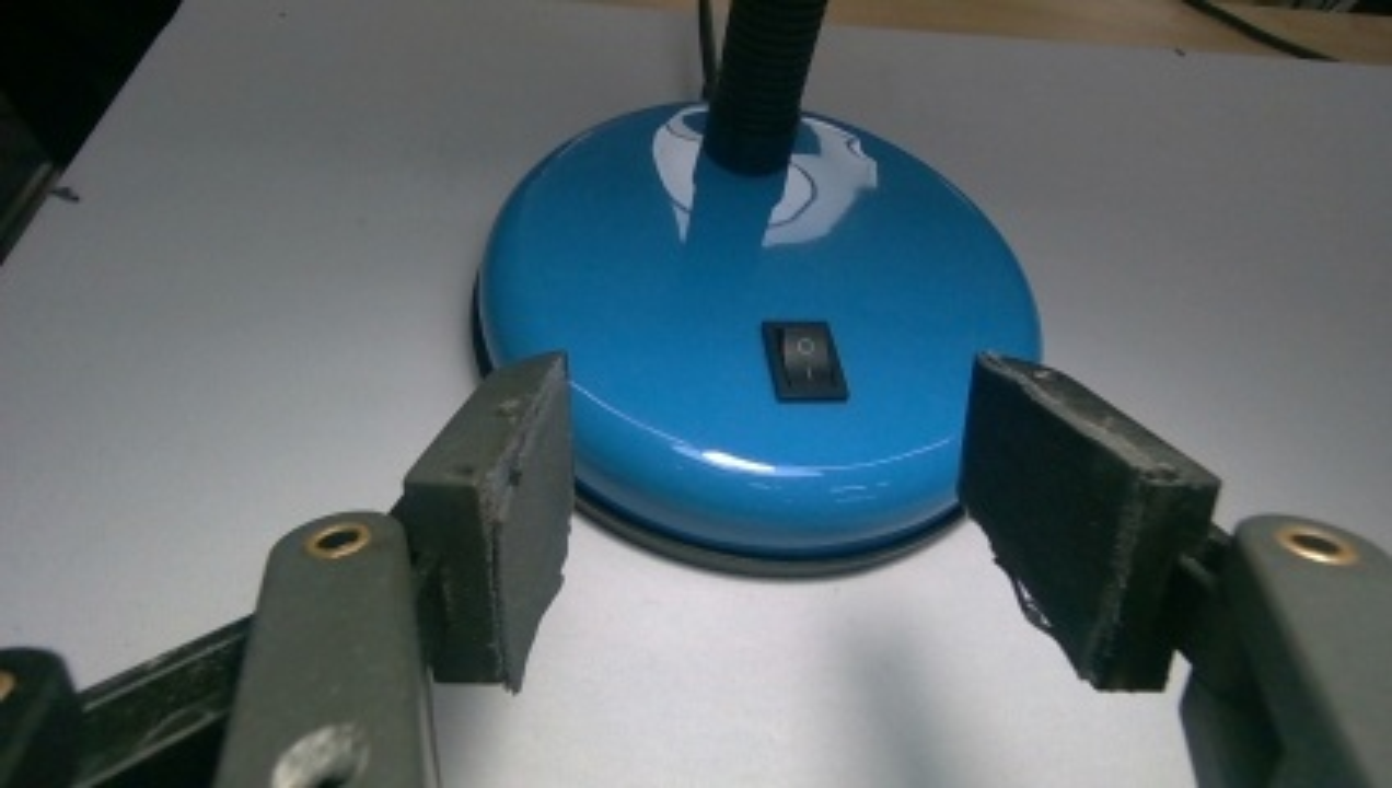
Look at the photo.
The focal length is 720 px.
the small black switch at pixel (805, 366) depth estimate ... 151 mm
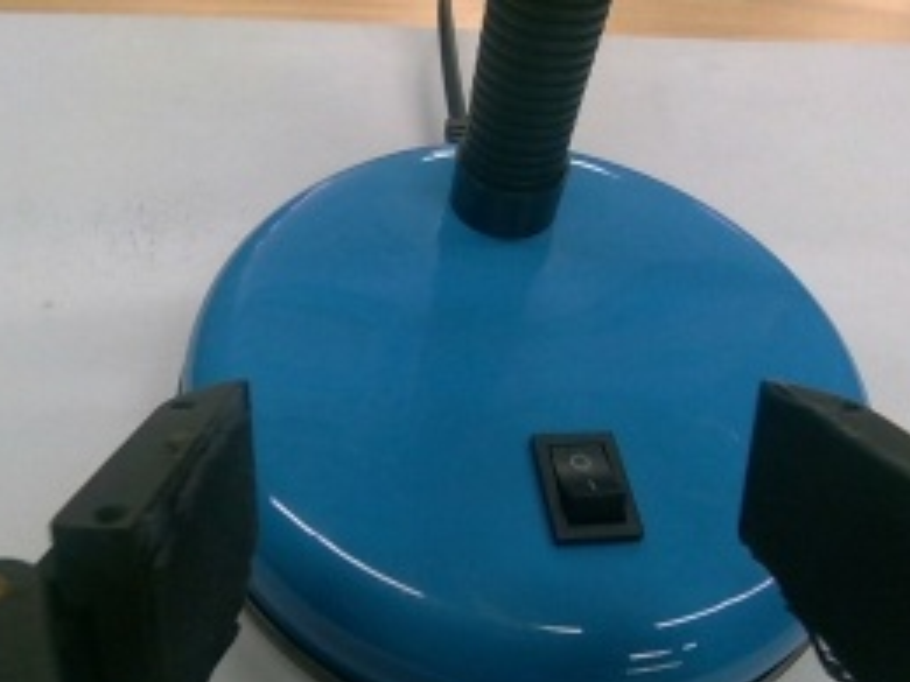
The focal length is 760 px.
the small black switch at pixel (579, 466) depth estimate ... 130 mm
